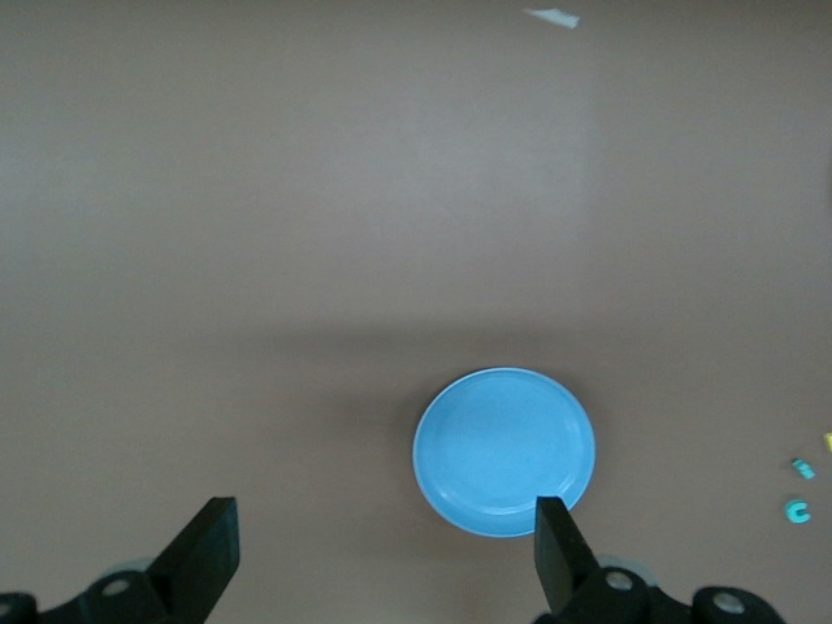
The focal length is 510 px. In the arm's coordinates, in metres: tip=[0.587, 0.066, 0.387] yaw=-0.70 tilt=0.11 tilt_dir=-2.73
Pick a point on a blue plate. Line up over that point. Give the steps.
Blue plate: at (506, 450)
Where the gripper would land: (427, 309)
Gap right in the picture ≈ 0.087 m
Gap up in the picture ≈ -0.162 m
Picture right, in the arm's axes = (cos(yaw), sin(yaw)) = (cos(-0.70), sin(-0.70)) = (0.765, -0.644)
Picture up, in the arm's axes = (-sin(yaw), cos(yaw)) = (0.644, 0.765)
Move = gap right * picture right + gap up * picture up = 0.087 * (0.765, -0.644) + (-0.162) * (0.644, 0.765) = (-0.038, -0.180) m
Target = tip + move = (0.587, 0.066) + (-0.038, -0.180) = (0.549, -0.114) m
Length of the move = sqrt((-0.038)^2 + (-0.180)^2) = 0.184 m
Lined up before moving (within 0.02 m)? 0.184 >= 0.02, so no
